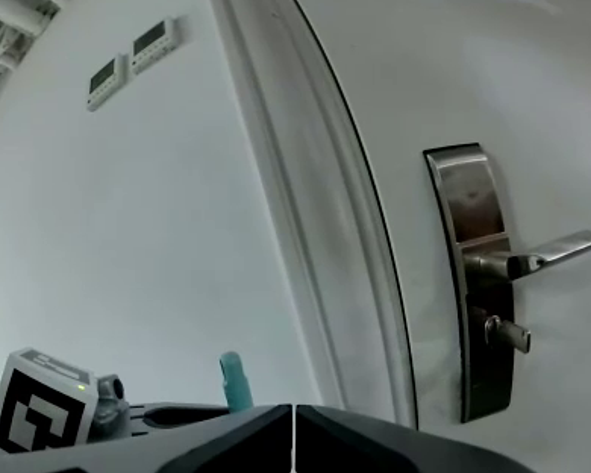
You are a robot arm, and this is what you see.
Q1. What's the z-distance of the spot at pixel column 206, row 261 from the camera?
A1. 26.7 centimetres

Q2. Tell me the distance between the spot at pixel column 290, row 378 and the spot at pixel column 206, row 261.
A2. 17.5 centimetres

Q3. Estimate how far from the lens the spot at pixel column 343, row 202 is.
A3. 23.3 centimetres

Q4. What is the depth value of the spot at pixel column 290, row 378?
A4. 24.1 centimetres

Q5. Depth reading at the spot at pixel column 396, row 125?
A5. 23.7 centimetres

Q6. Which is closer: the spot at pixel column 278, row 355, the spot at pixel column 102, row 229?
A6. The spot at pixel column 278, row 355

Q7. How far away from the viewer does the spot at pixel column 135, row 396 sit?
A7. 27.6 centimetres

